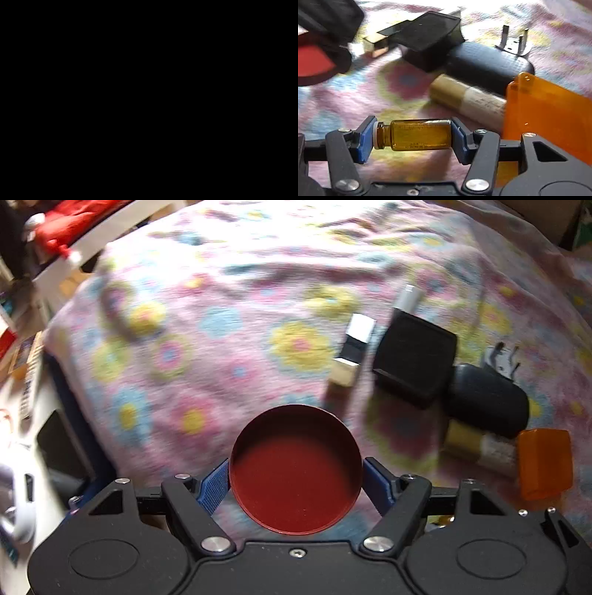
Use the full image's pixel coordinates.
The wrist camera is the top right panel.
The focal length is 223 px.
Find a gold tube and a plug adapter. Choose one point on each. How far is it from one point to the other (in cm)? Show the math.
Gold tube: pixel (465, 98), depth ≈ 17.4 cm
Plug adapter: pixel (514, 45), depth ≈ 22.0 cm
Gap across the image ≈ 8.2 cm
Depth gap = 22.0 - 17.4 = 4.6 cm
Total distance = √(gap across the image² + depth gap²) = √(8.2² + 4.6²) = 9.4 cm
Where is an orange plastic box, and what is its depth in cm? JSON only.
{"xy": [554, 117], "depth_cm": 12.6}
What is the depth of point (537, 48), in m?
0.258
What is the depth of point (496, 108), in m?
0.162
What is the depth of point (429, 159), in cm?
14.7
